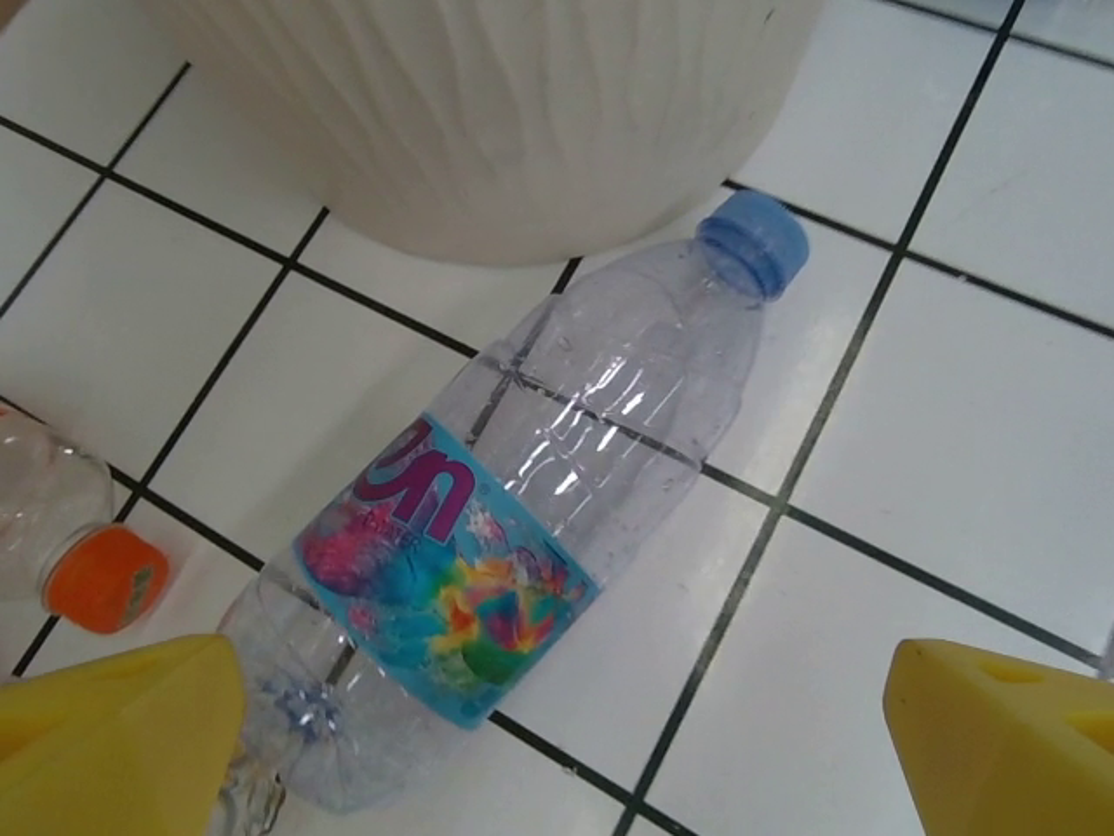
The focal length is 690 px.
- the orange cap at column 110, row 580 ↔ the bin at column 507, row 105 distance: 0.182 meters.
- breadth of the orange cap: 0.032 meters.
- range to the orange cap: 0.209 meters.
